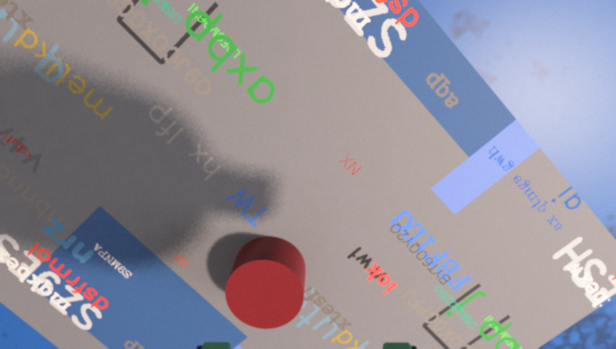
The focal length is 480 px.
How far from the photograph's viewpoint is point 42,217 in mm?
254

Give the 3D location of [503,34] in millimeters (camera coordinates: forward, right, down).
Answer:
(220, 89, -64)

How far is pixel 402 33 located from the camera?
220 millimetres

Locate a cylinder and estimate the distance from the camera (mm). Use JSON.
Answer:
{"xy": [266, 283], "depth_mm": 233}

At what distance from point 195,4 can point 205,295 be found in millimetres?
151

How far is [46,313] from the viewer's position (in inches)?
10.73

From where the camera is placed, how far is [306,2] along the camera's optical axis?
0.217 metres

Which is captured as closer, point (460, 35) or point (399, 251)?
point (460, 35)

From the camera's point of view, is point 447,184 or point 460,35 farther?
point 447,184

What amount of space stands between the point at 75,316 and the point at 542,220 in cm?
25.8

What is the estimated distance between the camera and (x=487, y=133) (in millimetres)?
233

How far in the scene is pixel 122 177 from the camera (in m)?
0.246

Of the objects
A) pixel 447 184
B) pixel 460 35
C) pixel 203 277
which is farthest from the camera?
pixel 203 277

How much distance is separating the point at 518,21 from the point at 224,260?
0.185 m

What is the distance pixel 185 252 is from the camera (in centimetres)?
25.8

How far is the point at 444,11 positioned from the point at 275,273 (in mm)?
143

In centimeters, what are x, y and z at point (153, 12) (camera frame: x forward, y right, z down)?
(22.1, -7.0, -7.4)

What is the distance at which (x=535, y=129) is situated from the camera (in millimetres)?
233
